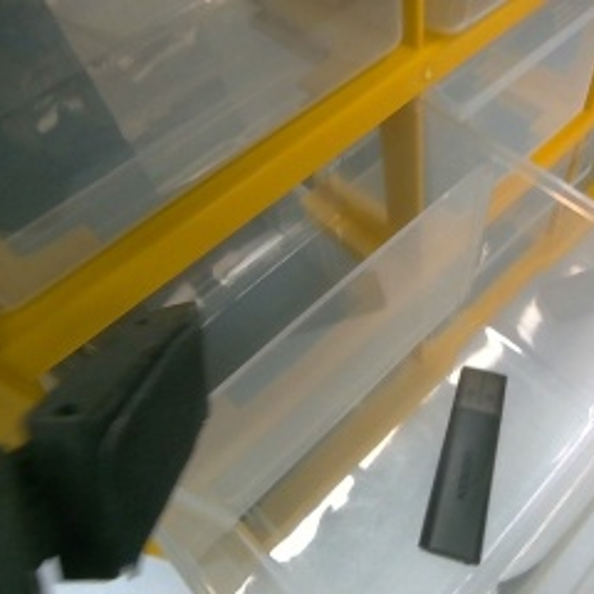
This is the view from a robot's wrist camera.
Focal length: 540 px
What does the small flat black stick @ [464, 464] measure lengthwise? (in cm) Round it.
6
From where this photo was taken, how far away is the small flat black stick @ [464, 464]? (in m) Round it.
0.16
